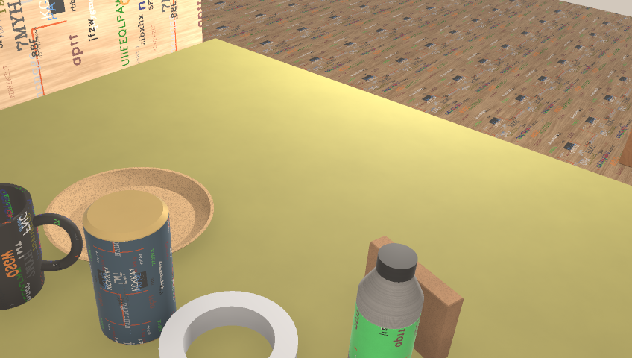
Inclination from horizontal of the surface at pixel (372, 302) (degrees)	62
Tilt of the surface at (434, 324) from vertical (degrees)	0
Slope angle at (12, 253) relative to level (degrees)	88
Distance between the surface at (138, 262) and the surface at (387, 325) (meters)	0.198
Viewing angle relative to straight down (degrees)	57
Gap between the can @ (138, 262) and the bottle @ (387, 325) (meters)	0.157
